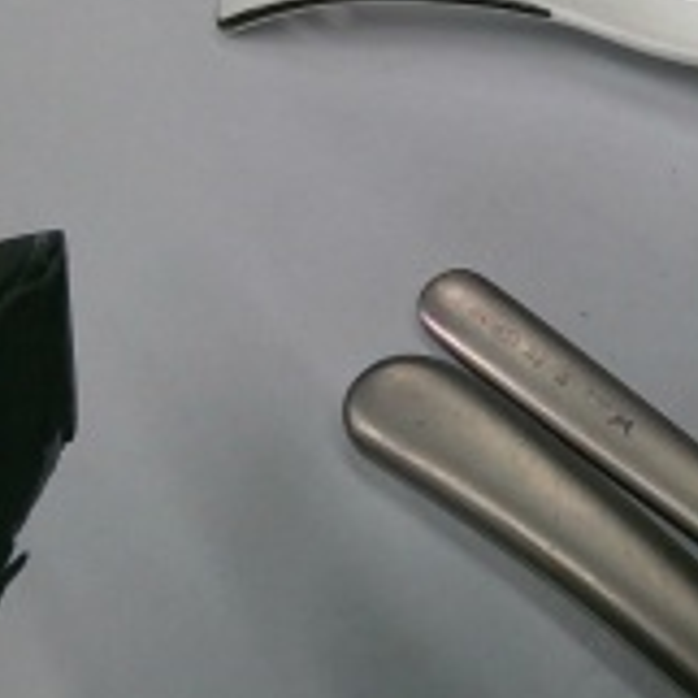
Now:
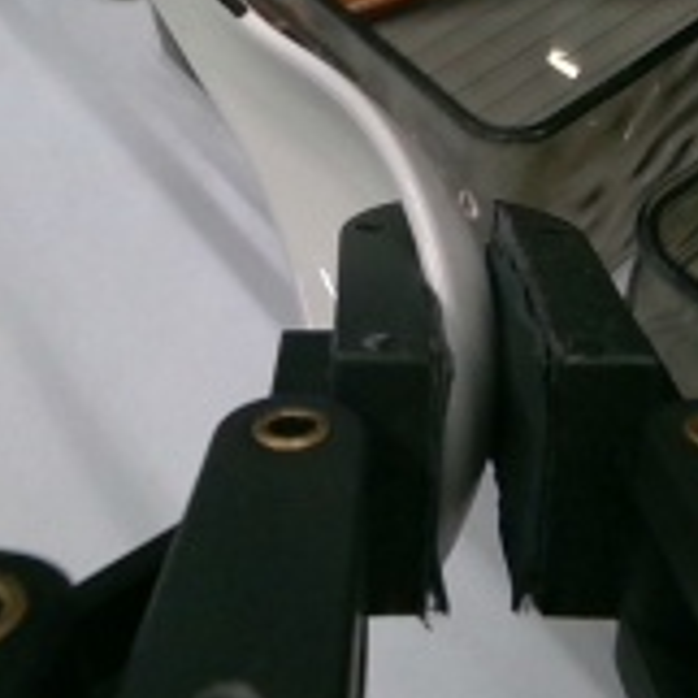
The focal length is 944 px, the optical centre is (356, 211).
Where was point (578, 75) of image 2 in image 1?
out of view
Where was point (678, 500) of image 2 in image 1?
on the gripper
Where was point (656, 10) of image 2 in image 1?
out of view
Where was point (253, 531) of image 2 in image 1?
on the gripper
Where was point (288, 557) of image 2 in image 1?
on the gripper
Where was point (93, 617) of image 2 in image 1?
on the gripper
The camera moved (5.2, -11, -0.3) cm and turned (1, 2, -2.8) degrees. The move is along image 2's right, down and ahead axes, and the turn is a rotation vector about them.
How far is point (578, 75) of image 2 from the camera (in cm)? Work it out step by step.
Same point in image 1: out of view, so can't triangulate
Depth by eye ≈ 27.2 cm
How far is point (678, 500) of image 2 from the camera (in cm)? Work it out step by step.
Same point in image 1: it moves with the camera, so can't triangulate
Depth by eye ≈ 6.3 cm
